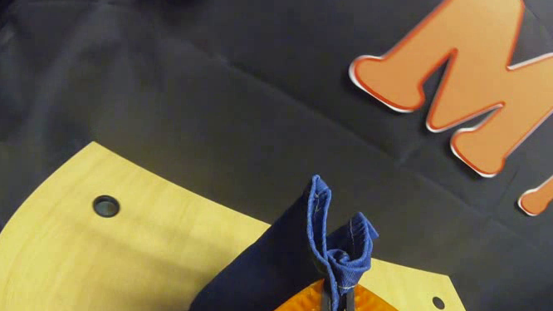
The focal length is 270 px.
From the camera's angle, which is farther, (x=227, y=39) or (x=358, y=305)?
(x=227, y=39)

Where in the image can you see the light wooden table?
(83, 265)

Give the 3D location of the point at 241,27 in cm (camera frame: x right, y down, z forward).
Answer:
(-5.5, -18.7, 31.1)

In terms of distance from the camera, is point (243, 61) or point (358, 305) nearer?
point (358, 305)

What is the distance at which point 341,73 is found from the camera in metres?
0.333

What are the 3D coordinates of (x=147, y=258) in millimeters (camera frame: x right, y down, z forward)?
(-284, 229, 473)

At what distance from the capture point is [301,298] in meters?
0.106

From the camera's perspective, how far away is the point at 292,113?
38.3 centimetres

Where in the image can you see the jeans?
(340, 249)

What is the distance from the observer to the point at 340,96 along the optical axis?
0.355 metres

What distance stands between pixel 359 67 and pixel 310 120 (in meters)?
0.113

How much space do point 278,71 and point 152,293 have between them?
0.488 metres

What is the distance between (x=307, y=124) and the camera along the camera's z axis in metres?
0.391

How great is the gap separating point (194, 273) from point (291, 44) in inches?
20.14

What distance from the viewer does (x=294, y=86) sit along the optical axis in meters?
0.356

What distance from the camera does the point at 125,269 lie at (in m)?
0.422

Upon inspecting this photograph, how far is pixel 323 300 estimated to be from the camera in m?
0.102

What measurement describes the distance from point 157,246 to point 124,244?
0.076 metres
